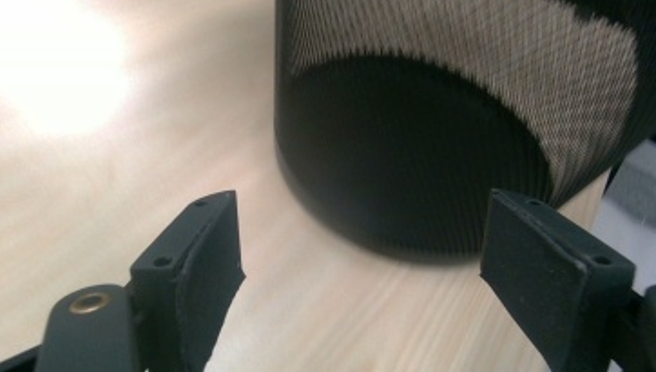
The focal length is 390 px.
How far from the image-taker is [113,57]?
317 mm

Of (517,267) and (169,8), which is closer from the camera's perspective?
(517,267)

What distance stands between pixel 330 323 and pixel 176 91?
21.0 centimetres

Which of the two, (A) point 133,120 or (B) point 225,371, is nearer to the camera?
(B) point 225,371

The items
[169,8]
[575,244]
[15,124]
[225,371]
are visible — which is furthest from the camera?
[169,8]

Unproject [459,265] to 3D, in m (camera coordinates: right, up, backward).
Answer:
(0.082, -0.050, -0.246)

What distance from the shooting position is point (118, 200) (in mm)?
232

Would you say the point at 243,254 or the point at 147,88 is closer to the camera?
the point at 243,254

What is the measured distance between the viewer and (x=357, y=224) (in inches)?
9.34

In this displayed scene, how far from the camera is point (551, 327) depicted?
0.08m

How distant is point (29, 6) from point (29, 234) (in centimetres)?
25.0

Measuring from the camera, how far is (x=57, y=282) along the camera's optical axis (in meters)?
0.20

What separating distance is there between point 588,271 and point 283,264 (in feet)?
0.57

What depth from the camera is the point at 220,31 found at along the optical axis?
14.44 inches

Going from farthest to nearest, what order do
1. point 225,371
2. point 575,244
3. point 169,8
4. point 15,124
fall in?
1. point 169,8
2. point 15,124
3. point 225,371
4. point 575,244

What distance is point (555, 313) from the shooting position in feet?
0.25

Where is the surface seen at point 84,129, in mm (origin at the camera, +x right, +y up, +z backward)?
(-164, 38, -263)

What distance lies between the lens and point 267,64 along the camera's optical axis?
0.35 m

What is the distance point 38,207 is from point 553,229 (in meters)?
0.25

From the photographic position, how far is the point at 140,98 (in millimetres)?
291

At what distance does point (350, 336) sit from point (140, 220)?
0.446 feet

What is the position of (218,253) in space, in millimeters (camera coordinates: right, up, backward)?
(-24, -15, -87)

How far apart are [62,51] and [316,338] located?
0.30m
